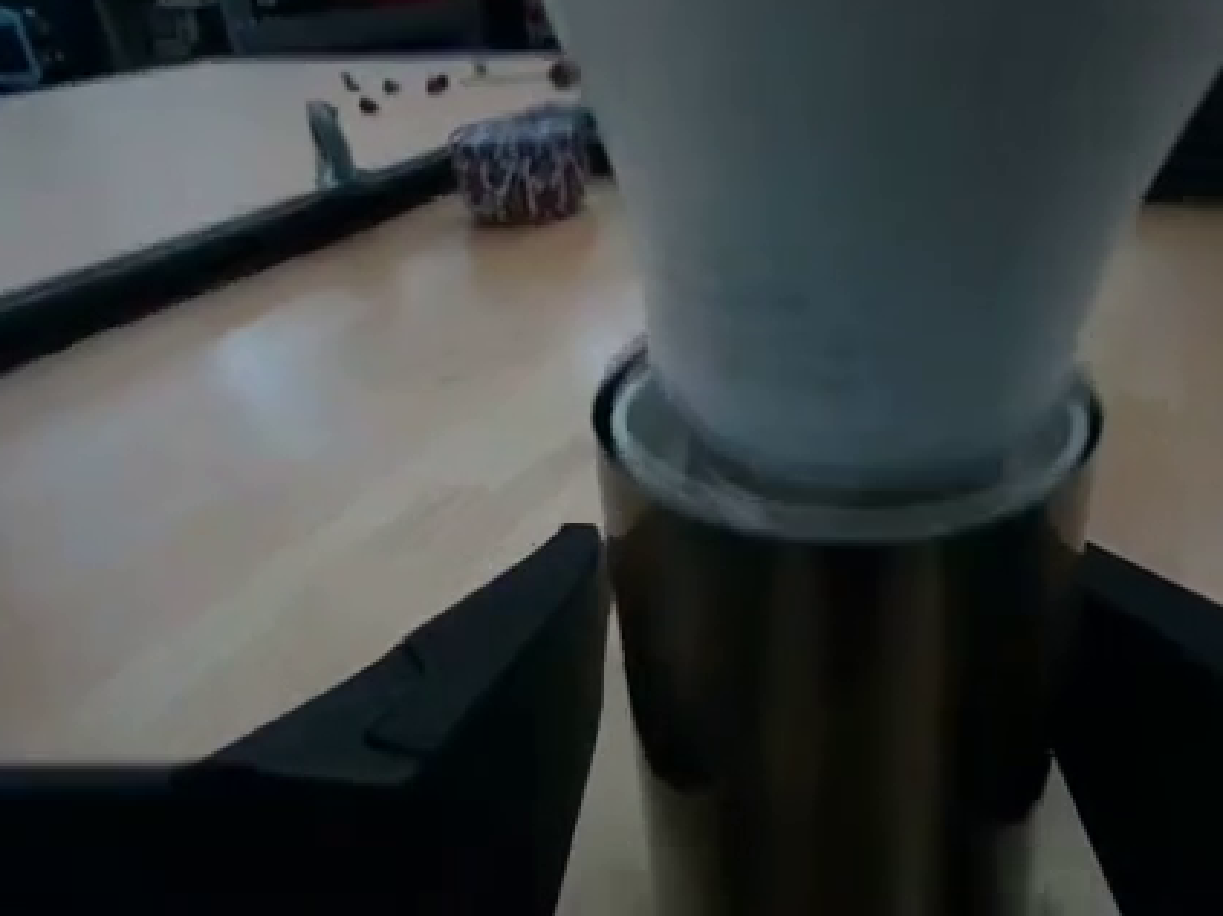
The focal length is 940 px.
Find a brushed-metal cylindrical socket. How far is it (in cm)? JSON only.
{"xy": [845, 634], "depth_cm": 7.6}
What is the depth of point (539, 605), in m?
0.08
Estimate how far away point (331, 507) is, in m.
0.21
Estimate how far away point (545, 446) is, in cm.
23.2
